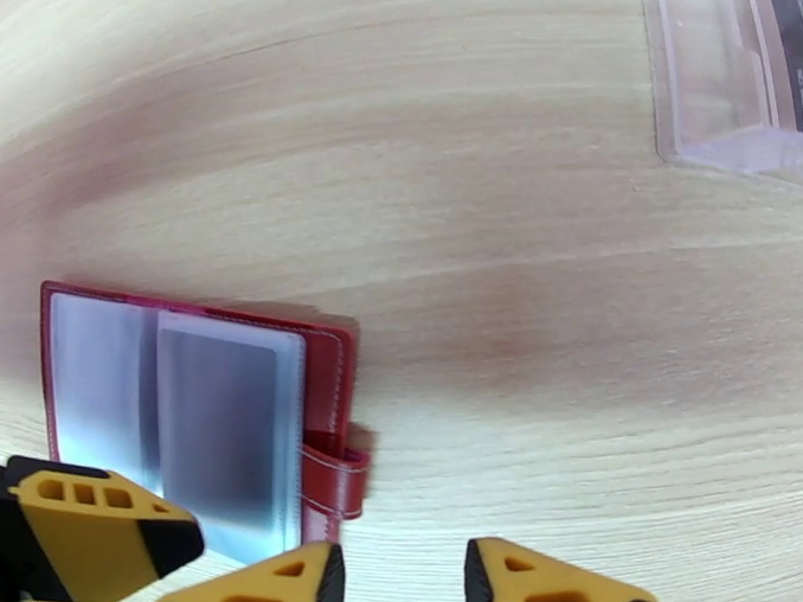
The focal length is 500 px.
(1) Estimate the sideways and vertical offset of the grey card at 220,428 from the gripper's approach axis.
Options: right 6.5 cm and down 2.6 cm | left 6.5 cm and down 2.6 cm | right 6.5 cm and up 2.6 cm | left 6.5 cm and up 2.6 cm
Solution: left 6.5 cm and down 2.6 cm
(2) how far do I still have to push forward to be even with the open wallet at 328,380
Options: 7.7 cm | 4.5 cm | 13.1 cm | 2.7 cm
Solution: 7.7 cm
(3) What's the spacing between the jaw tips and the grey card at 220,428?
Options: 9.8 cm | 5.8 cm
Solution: 9.8 cm
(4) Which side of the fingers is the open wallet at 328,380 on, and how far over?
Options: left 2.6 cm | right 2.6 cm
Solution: left 2.6 cm
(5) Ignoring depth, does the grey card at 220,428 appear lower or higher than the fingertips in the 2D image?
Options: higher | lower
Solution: higher
